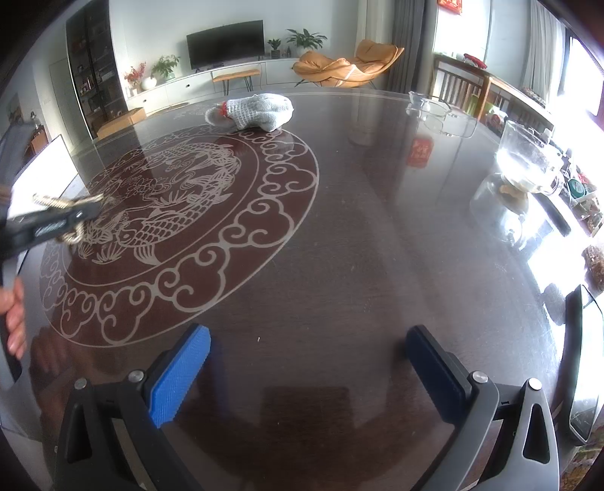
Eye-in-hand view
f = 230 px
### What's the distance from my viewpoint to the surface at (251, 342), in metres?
0.113 metres

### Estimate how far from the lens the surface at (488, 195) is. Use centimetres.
19.5 centimetres

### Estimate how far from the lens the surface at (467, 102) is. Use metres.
1.283 metres

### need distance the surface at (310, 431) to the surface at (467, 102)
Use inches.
91.7 inches

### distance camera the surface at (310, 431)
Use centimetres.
8.7 centimetres

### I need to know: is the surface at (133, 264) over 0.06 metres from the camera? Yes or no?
Yes

